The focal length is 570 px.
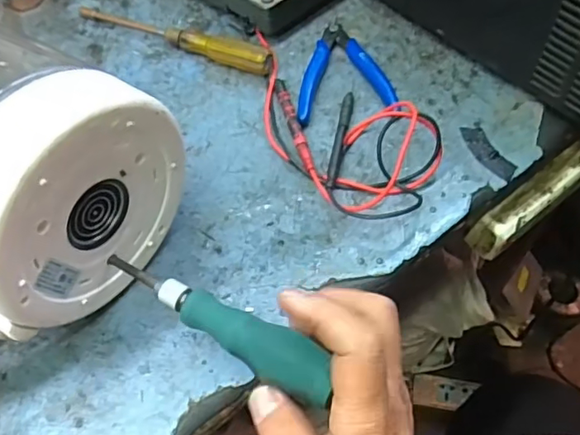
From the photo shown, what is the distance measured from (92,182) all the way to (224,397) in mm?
148

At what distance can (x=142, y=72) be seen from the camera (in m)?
0.503

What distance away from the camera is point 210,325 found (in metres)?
0.311

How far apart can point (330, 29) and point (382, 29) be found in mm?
47

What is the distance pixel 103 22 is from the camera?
0.548 metres

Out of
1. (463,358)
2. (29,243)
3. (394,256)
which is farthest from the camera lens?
(463,358)

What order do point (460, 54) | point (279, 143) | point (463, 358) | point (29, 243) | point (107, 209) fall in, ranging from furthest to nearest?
point (463, 358), point (460, 54), point (279, 143), point (107, 209), point (29, 243)

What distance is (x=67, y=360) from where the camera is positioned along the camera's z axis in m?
0.362

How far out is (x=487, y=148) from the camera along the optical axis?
0.428 metres

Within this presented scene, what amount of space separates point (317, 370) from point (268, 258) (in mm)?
123

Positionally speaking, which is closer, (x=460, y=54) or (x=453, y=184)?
(x=453, y=184)

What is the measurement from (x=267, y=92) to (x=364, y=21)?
12.2 cm

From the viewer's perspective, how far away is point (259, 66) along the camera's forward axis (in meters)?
0.473

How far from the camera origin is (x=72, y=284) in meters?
0.332

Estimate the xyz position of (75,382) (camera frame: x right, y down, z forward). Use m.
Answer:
(-0.134, 0.103, 0.354)

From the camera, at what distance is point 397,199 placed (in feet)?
1.345

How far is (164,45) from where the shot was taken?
1.704ft

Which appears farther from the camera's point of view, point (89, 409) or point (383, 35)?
point (383, 35)

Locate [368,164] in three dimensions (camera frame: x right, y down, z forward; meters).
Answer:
(0.059, -0.040, 0.428)

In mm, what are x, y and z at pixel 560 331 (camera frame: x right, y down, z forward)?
(553, 232, 1159)

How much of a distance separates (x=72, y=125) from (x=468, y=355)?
3.430 feet

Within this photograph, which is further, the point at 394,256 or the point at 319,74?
the point at 319,74

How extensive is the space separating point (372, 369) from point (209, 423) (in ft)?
0.438
